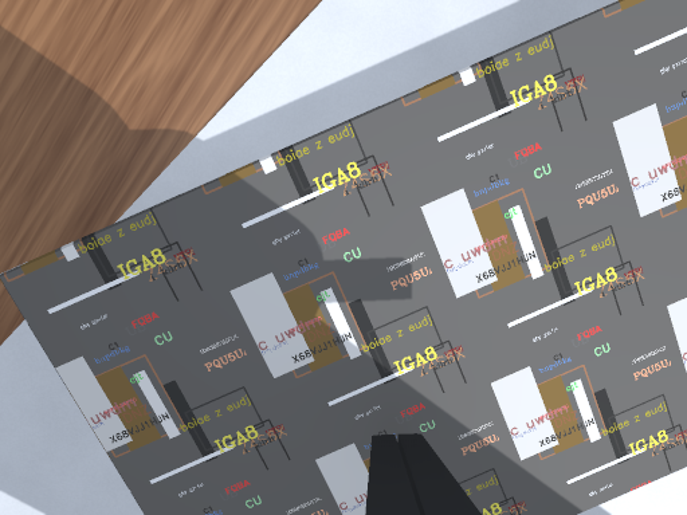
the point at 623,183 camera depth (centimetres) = 12.7
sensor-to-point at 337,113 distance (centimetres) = 14.1
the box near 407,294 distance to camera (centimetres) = 12.8
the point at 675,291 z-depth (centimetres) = 13.4
